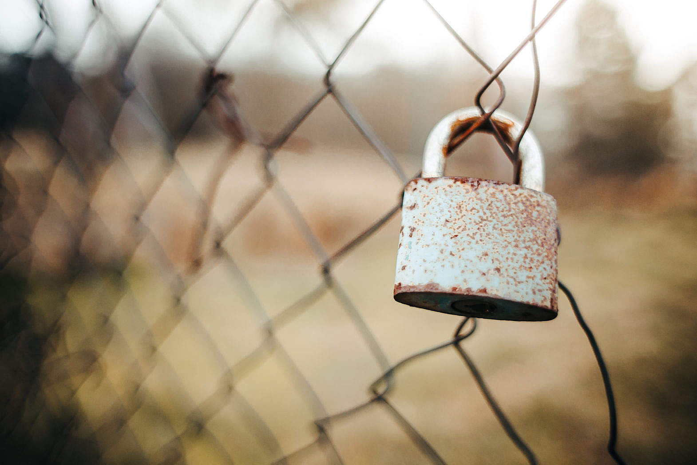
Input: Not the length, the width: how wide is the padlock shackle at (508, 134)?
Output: About 1.5 inches.
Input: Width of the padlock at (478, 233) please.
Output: About 1.8 inches.
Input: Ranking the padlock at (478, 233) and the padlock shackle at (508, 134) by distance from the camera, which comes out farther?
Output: The padlock shackle.
